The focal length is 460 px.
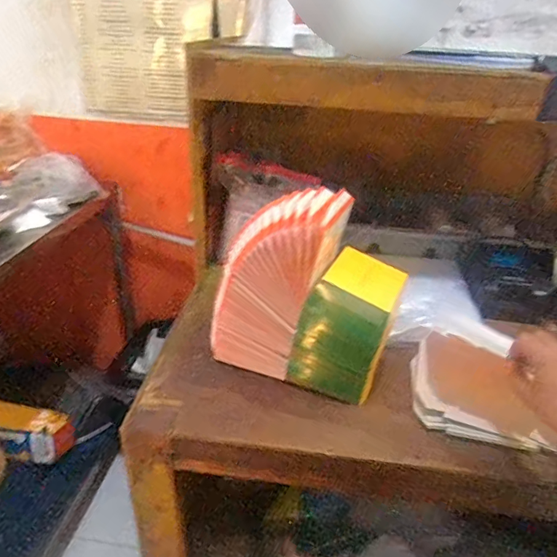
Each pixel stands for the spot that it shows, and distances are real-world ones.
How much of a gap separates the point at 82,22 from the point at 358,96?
0.807 m

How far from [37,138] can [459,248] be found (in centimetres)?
105.4

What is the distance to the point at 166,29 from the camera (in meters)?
1.070

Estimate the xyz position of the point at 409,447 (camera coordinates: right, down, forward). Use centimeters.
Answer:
(15.6, 20.2, 54.9)

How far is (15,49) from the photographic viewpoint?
1140 millimetres

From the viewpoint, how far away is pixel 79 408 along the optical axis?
4.208ft

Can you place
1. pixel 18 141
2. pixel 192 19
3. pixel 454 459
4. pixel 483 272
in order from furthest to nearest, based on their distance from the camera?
pixel 18 141 → pixel 192 19 → pixel 483 272 → pixel 454 459

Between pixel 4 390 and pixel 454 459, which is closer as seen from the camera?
pixel 454 459

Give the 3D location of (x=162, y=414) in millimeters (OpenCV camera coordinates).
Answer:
(-147, 173, 584)

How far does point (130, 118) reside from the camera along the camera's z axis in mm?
1195

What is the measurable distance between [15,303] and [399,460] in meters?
1.090

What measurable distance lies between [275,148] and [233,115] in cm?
8.7

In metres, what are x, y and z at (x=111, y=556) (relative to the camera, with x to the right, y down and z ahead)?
(-0.372, 0.621, 1.027)

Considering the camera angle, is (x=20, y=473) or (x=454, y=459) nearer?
(x=454, y=459)

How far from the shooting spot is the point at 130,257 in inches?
51.15

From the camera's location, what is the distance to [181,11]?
1045mm

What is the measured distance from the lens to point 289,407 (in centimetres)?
58.6

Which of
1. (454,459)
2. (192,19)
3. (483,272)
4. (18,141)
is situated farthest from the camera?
(18,141)

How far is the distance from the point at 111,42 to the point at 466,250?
36.96 inches

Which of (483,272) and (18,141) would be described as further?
(18,141)

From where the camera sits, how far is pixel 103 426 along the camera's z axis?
1286 mm

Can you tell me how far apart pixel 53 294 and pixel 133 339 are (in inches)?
9.69

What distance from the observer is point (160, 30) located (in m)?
1.072
